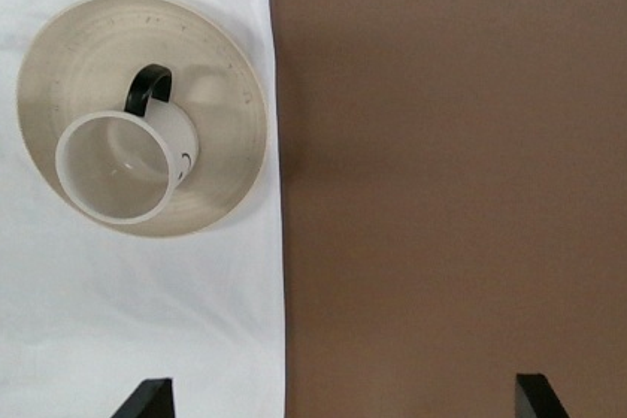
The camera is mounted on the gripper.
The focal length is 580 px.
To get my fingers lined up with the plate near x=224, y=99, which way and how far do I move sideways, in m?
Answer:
left 0.134 meters
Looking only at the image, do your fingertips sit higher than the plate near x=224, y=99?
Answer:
no
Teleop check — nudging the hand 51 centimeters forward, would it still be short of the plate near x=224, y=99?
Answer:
no
